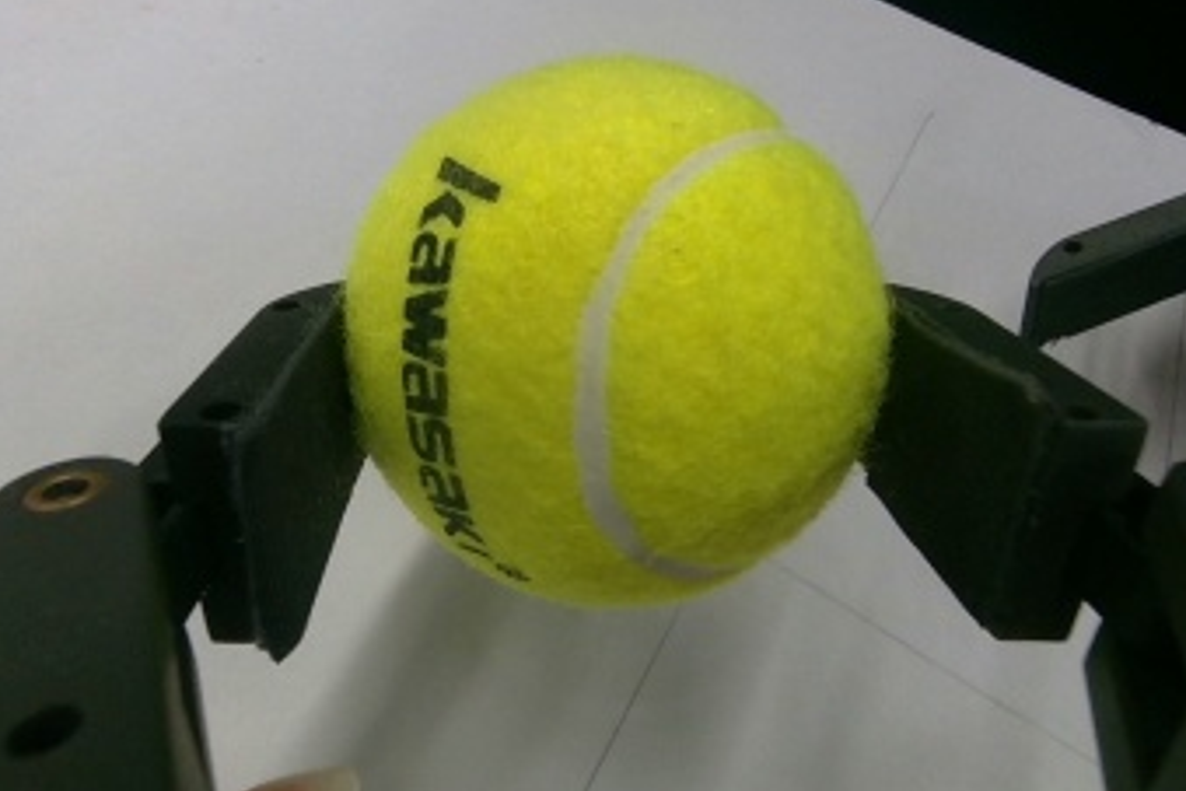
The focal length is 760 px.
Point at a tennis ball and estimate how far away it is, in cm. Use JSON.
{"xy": [617, 302], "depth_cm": 6.4}
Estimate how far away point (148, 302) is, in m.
0.17
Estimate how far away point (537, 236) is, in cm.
6.5
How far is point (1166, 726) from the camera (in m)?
0.06
